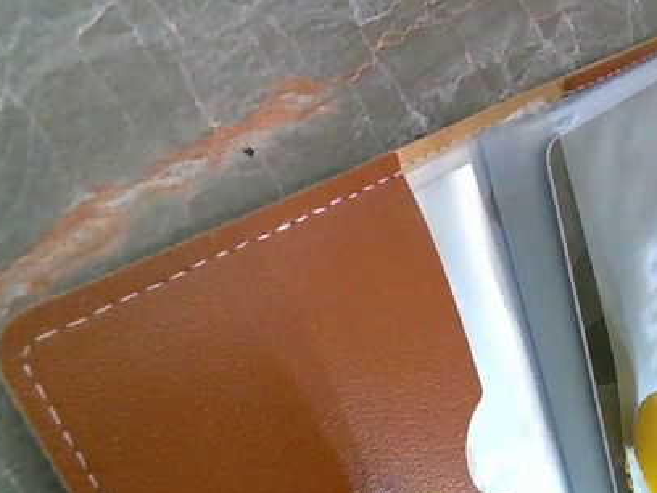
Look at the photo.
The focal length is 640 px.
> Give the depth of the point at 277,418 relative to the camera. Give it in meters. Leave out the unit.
0.084
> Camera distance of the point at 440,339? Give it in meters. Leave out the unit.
0.098
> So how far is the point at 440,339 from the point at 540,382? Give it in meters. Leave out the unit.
0.027
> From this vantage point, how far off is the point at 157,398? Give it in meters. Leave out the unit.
0.077
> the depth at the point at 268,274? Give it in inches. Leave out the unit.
3.3
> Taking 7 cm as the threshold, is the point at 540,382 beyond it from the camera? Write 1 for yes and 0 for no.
1
